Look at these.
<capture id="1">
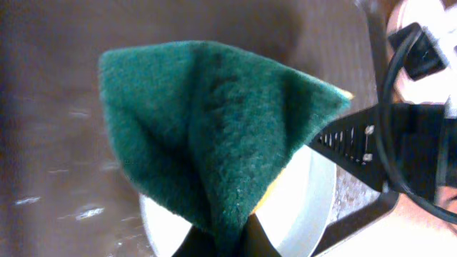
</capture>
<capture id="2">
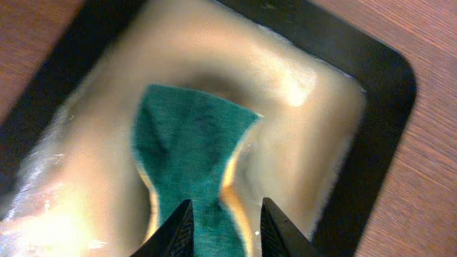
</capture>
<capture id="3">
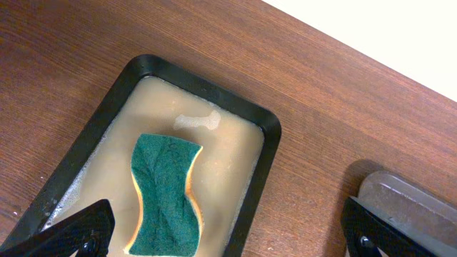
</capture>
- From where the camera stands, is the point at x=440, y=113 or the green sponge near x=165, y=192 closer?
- The green sponge near x=165, y=192.
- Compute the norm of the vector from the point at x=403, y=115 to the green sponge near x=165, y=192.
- 39.1 cm.
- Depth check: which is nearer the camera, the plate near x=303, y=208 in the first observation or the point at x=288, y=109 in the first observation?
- The point at x=288, y=109 in the first observation.
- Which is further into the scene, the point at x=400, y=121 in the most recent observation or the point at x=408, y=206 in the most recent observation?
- The point at x=400, y=121 in the most recent observation.
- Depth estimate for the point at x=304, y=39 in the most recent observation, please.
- 38.2 cm.
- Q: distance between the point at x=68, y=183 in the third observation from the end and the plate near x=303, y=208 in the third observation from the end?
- 20.8 cm.
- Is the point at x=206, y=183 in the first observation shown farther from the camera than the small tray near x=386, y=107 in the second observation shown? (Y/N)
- N.
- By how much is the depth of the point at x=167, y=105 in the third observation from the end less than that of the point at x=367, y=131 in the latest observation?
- 24.9 cm.
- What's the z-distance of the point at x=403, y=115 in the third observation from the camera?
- 37.9 cm.
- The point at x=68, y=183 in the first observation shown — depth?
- 14.7 cm.
